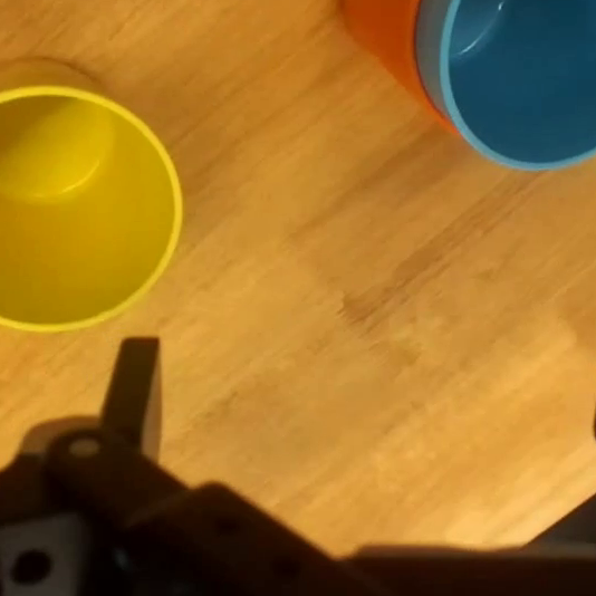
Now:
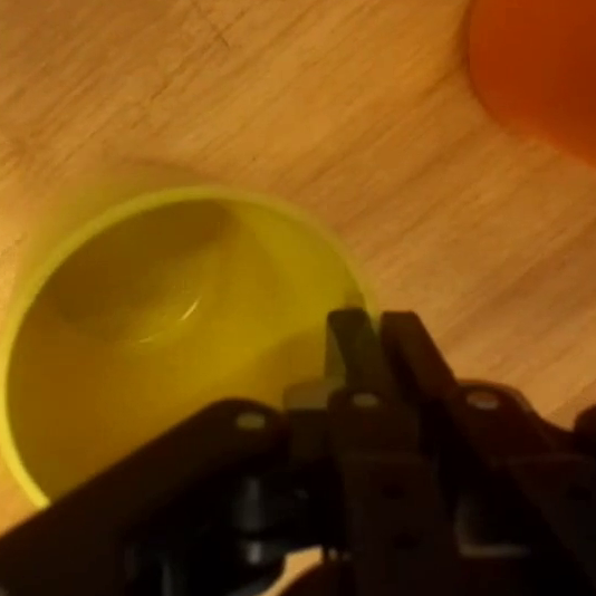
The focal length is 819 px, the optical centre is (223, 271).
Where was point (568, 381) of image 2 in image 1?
[419, 235]
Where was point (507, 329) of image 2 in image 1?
[374, 201]
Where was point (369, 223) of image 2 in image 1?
[273, 127]
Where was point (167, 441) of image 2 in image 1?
on the gripper
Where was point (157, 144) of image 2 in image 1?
[114, 73]
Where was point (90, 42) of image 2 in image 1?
out of view
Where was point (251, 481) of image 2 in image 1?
on the gripper
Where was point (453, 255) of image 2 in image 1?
[335, 148]
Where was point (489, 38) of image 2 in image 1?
out of view
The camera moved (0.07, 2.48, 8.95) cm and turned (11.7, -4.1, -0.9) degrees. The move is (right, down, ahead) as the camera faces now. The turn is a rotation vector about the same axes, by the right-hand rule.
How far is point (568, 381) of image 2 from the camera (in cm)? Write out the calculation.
Same point in image 1: (419, 235)
Lens distortion: small
Without the rotation = (419, 235) rotated by (-11.7, 4.1, 0.9) degrees = (484, 408)
Disparity in x = 484 - 568 = -84 px
Pixels from centre = 484 - 223 = 261 px
Depth = (focal length * move right - pixels from centre * move ahead) / disparity = (819 * 0.07 - 261 * 8.95) / (-84) = (57.33 - 2335.95) / (-84) = -2278.62 / (-84) = 27.1 cm
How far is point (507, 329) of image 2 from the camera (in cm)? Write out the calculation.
Same point in image 1: (374, 201)
Lens distortion: small
Without the rotation = (374, 201) rotated by (-11.7, 4.1, 0.9) degrees = (436, 372)
Disparity in x = 436 - 507 = -71 px
Pixels from centre = 436 - 223 = 213 px
Depth = (focal length * move right - pixels from centre * move ahead) / disparity = (819 * 0.07 - 213 * 8.95) / (-71) = (57.33 - 1906.35) / (-71) = -1849.02 / (-71) = 26.0 cm
